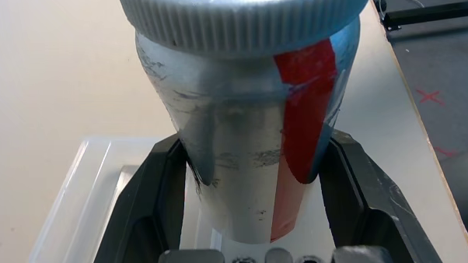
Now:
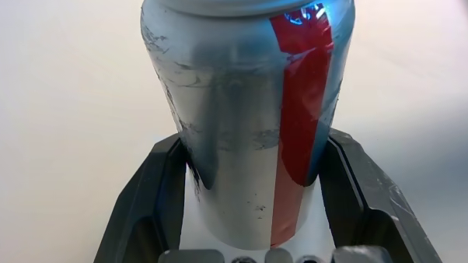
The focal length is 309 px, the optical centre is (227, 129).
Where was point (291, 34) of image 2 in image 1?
moved
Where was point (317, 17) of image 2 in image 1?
moved
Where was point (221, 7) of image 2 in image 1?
moved
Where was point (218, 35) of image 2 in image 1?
moved
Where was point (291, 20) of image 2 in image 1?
moved
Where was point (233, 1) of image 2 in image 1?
moved
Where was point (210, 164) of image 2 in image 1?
on the gripper
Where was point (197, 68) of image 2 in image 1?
moved
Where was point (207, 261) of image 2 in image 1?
on the gripper
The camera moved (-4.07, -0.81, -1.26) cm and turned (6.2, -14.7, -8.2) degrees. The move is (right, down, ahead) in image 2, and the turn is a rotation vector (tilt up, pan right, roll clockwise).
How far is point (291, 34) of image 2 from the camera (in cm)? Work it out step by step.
In image 1: it moved, so can't triangulate
Estimated depth ≈ 6.8 cm
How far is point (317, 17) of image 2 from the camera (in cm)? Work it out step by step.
In image 1: it moved, so can't triangulate
Estimated depth ≈ 6.9 cm
